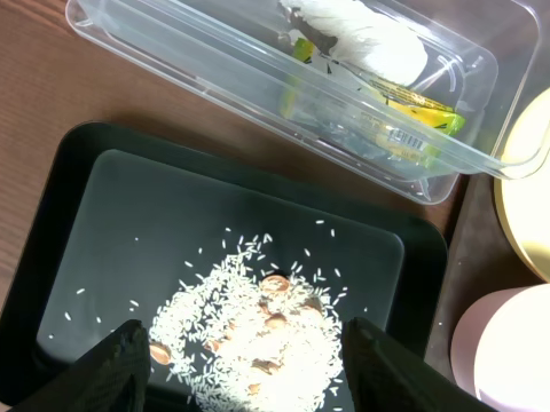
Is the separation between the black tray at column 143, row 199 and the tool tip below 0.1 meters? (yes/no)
No
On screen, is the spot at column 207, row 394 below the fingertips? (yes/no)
Yes
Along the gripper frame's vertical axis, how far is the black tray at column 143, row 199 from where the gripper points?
0.046 meters down
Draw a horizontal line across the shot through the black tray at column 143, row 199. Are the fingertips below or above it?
Below
